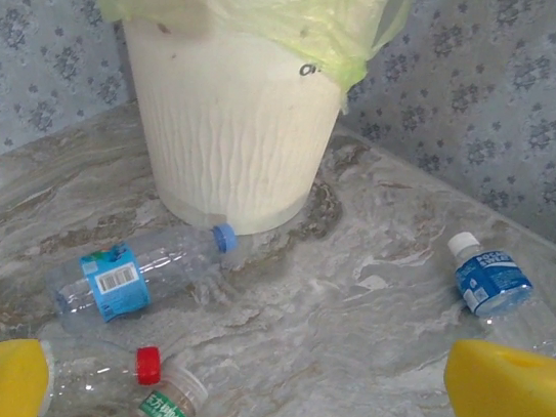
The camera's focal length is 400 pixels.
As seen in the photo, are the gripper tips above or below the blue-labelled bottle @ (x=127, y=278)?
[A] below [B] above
A
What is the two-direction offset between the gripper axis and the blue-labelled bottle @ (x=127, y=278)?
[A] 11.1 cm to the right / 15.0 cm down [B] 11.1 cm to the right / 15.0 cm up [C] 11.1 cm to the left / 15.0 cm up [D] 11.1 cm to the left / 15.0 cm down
D
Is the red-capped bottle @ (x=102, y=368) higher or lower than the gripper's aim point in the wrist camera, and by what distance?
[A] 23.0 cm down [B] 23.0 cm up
A
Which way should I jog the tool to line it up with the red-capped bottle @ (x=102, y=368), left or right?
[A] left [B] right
A
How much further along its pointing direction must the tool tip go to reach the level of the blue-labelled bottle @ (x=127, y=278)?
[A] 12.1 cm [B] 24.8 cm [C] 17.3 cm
B
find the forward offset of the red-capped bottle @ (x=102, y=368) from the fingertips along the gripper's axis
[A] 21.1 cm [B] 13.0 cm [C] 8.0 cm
A
